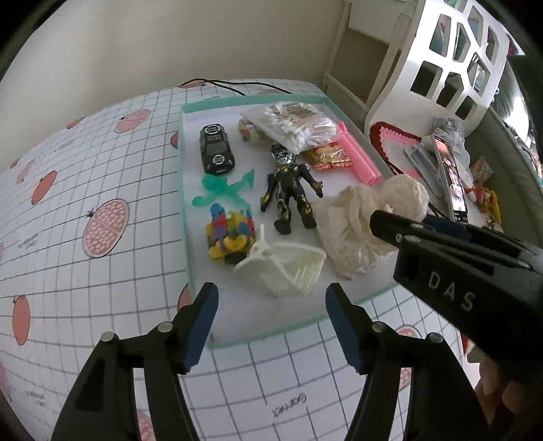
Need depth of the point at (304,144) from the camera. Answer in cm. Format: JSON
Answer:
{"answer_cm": 18.4}
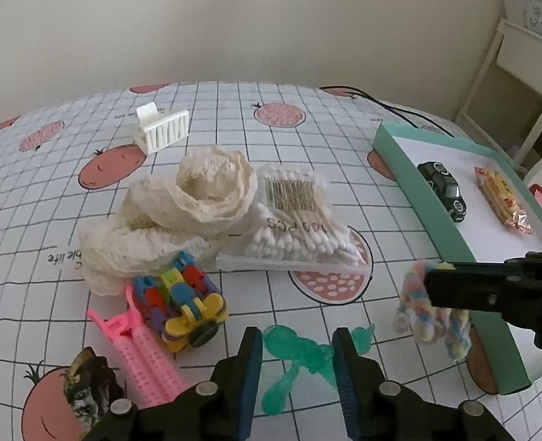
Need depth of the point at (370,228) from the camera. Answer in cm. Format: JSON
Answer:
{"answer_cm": 21.4}
